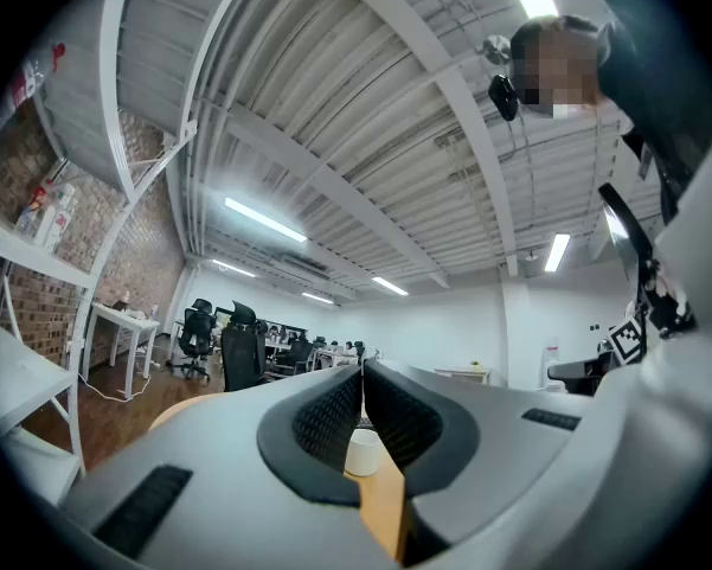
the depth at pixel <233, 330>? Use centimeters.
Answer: approx. 114cm
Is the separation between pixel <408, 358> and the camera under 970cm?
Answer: yes
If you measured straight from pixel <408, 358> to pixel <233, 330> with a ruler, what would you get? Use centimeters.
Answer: approx. 401cm
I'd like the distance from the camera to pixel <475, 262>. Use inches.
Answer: approx. 117in
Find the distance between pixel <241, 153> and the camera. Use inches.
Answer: approx. 65in
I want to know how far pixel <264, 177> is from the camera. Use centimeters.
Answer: approx. 202cm
